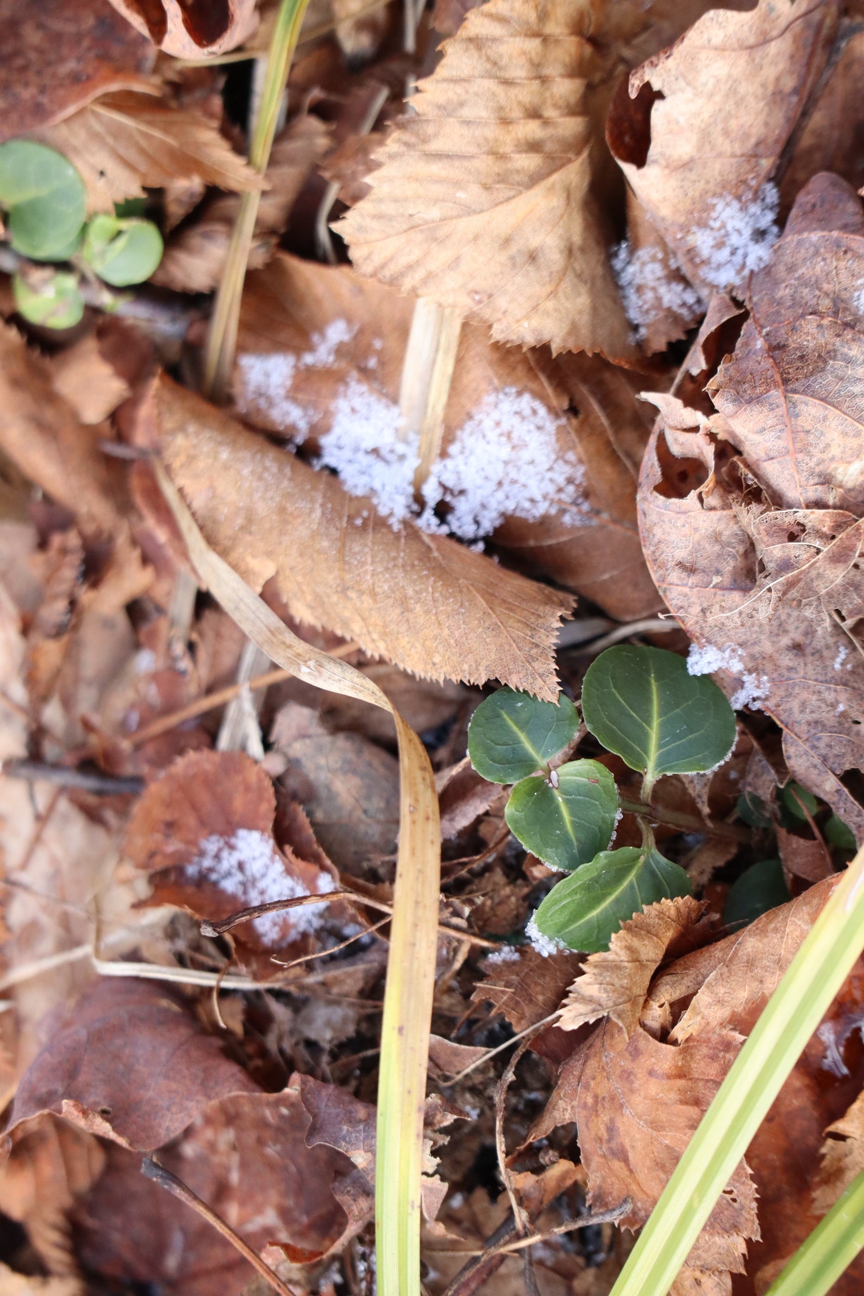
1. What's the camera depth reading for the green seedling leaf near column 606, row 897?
approx. 11.3 centimetres
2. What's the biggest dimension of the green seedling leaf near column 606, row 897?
approx. 1.7 centimetres
